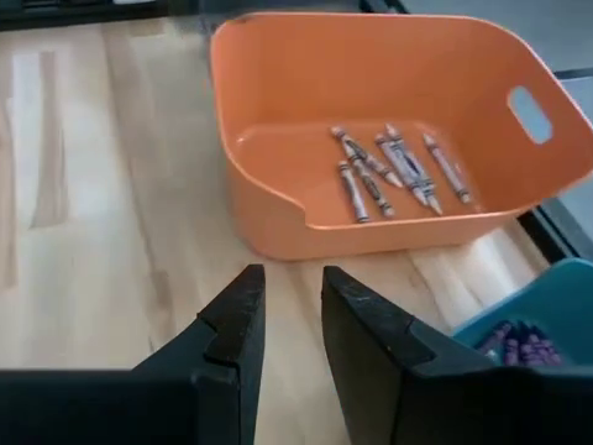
Input: Checking: how far is pixel (473,258) from my camera right now?
[1] 377 millimetres
[2] 185 millimetres
Output: [1] 377 millimetres
Input: Range to pixel (583,203)?
[1] 1691 millimetres
[2] 3402 millimetres
[3] 2399 millimetres
[4] 1193 millimetres
Output: [1] 1691 millimetres
Input: I'm wondering how far pixel (489,153) is from pixel (95,194).
[1] 368 millimetres
[2] 218 millimetres
Output: [1] 368 millimetres
